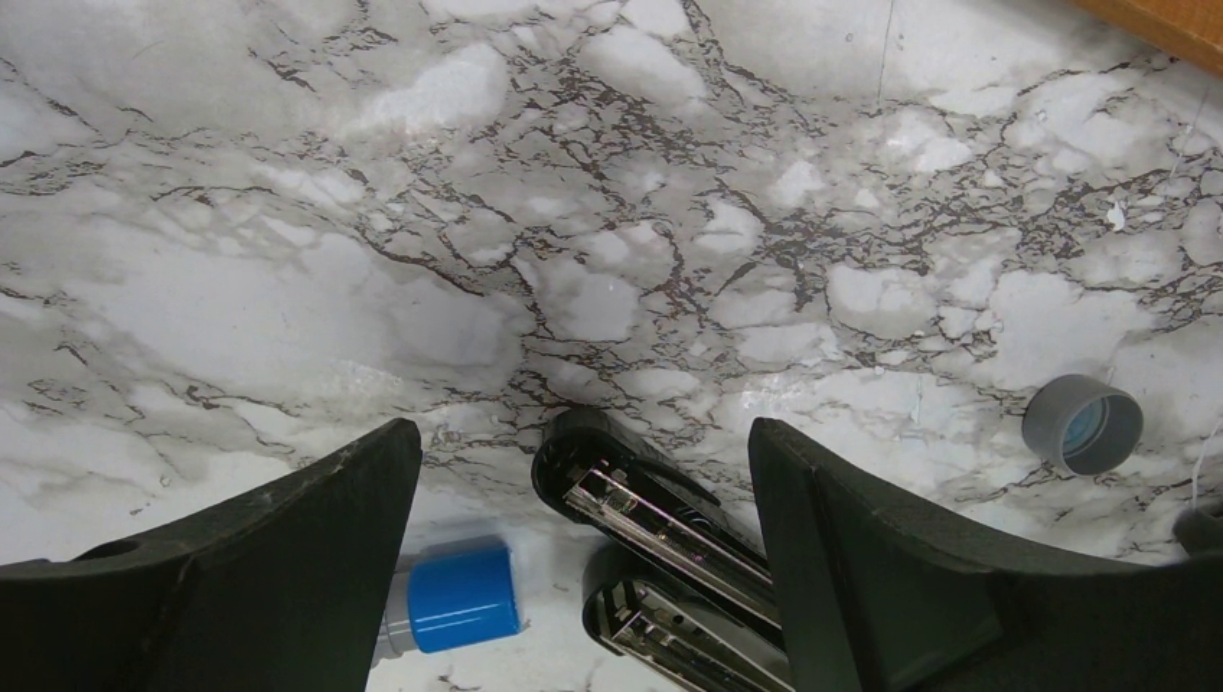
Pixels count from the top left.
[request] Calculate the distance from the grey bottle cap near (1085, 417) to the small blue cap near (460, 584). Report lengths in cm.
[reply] 22.4 cm
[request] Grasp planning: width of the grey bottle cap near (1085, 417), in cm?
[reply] 3.7 cm
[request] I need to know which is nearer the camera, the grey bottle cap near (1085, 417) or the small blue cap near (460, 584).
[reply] The small blue cap
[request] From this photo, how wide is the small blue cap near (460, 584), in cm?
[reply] 3.1 cm
